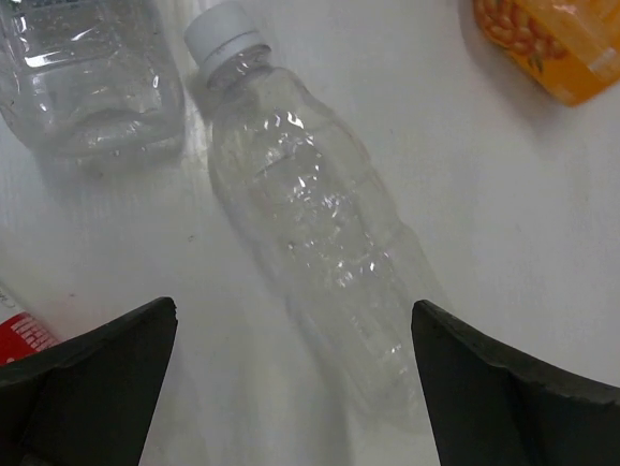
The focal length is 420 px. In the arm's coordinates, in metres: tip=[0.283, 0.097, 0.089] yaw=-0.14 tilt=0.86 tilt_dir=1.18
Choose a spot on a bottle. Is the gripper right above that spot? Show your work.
Bottle: at (82, 72)
Where the gripper would land: (256, 284)
Error right in the image ≈ -0.082 m
Error up in the image ≈ 0.103 m
Image right, in the arm's axes = (cos(yaw), sin(yaw)) = (cos(-0.14), sin(-0.14)) = (0.990, -0.140)
Image up, in the arm's axes = (-sin(yaw), cos(yaw)) = (0.140, 0.990)
Move = error right × image right + error up × image up = -0.082 × (0.990, -0.140) + 0.103 × (0.140, 0.990) = (-0.067, 0.113) m
Goal = tip + move = (0.283, 0.097) + (-0.067, 0.113) = (0.216, 0.210) m
Length of the move = √((-0.067)² + 0.113²) = 0.131 m
Lined up (within 0.02 m)? 0.131 ≥ 0.02, so no
